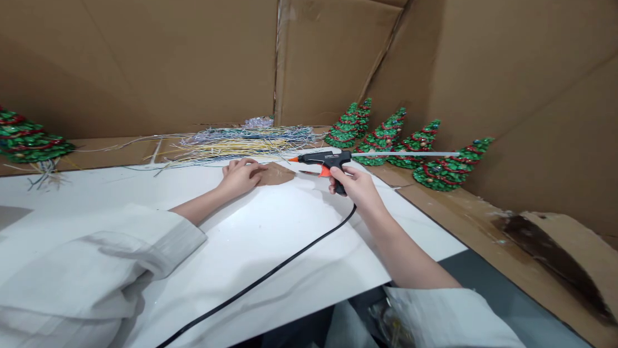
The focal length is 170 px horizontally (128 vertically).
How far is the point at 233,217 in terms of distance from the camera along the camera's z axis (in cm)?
30.5

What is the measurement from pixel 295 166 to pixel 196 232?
0.916 ft

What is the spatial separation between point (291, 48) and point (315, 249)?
62.2 centimetres

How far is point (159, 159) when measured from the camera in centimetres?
39.2

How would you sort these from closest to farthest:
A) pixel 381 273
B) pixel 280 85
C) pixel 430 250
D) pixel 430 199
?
pixel 381 273 < pixel 430 250 < pixel 430 199 < pixel 280 85

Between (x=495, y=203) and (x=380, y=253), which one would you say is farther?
(x=495, y=203)

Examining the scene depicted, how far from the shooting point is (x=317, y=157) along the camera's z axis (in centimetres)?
33.2

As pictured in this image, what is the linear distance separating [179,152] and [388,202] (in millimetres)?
532

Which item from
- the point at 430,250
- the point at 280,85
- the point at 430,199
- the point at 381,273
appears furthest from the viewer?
the point at 280,85

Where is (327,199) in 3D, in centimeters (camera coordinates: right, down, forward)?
(3.8, 7.1, 38.1)

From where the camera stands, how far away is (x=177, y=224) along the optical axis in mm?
231

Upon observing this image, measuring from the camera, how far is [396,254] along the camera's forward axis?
0.261m

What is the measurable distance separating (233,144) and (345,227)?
1.283 feet

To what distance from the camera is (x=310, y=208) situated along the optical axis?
13.85 inches

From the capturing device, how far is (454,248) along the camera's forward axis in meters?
0.334

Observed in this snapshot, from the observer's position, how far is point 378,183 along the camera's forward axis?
452mm

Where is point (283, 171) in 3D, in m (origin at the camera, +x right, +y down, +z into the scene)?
(-0.063, -0.009, 0.424)

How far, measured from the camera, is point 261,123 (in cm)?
62.9

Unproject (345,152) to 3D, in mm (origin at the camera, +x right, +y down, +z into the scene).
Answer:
(66, -52, 326)

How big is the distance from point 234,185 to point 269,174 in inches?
4.11

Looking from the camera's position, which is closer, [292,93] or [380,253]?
[380,253]

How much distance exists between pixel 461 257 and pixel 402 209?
13.3 centimetres

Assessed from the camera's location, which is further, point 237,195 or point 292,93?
point 292,93
